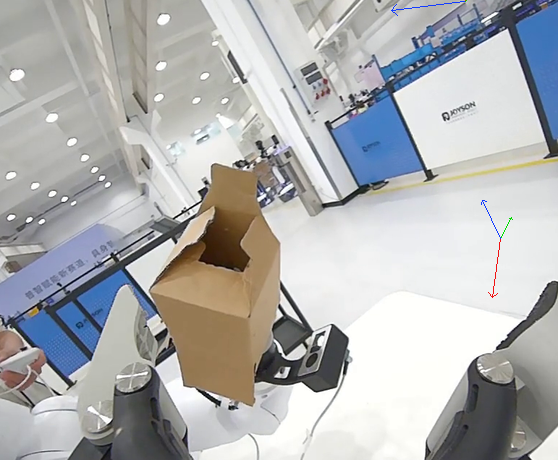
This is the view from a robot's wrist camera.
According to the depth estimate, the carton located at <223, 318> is 26 cm from the camera.
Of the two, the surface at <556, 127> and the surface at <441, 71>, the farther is the surface at <441, 71>.
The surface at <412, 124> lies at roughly 364 cm from the camera.
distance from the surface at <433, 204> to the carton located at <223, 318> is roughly 320 cm
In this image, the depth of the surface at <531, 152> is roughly 287 cm.
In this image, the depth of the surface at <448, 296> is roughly 178 cm.
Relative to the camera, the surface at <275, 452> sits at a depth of 59 cm.
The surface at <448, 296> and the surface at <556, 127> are 186 cm apart.
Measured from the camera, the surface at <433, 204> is 312 cm away.
